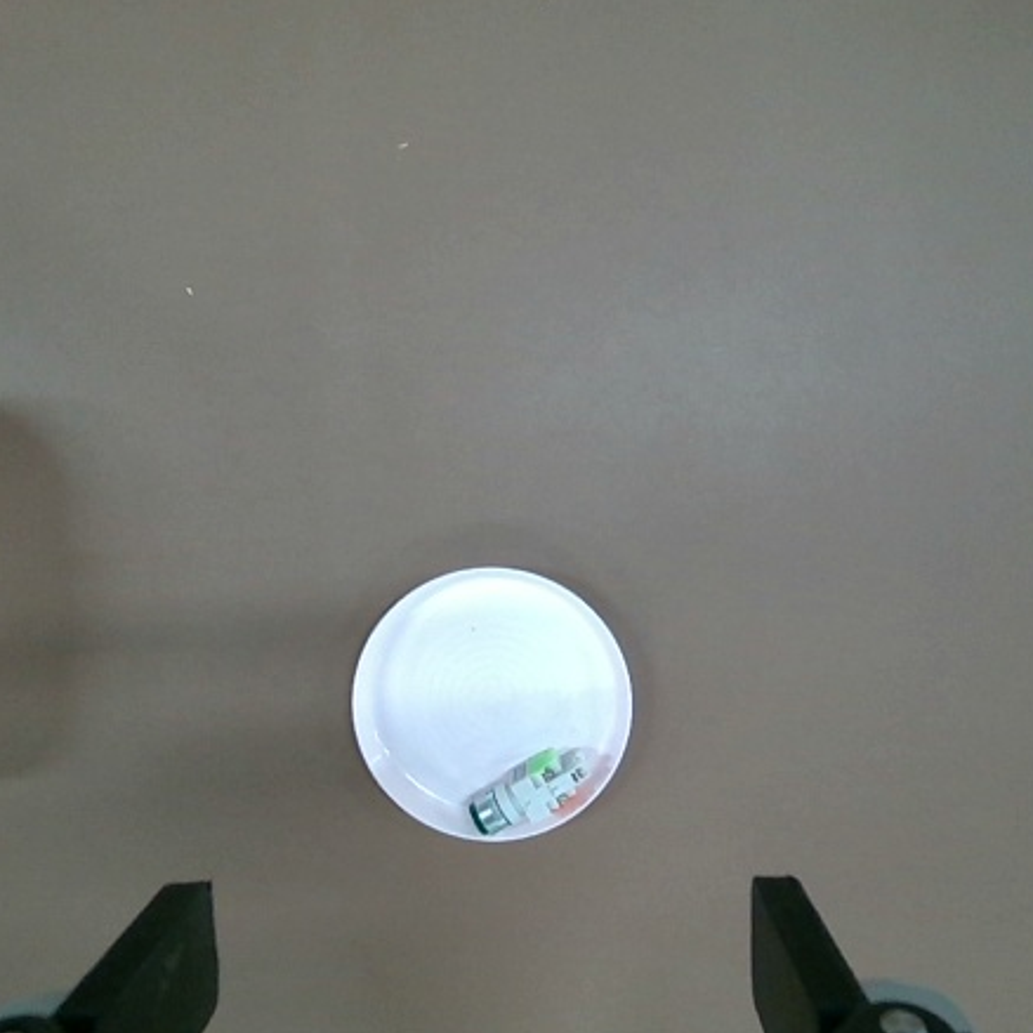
Question: the pink plate, width
Reply in plain English.
Answer: It's about 18.7 centimeters across.

Question: I'd like the distance from the camera to the pink plate. Reply in plain English.
Answer: I'd say 61.3 centimeters.

